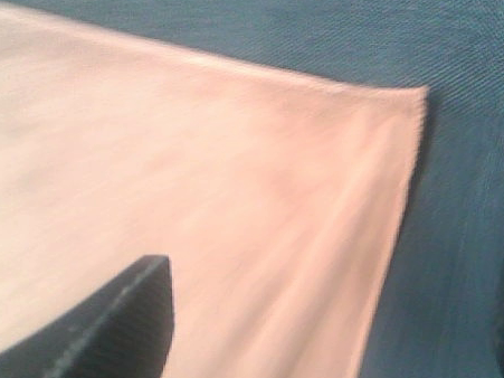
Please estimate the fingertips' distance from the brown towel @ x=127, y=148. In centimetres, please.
about 16.3 centimetres

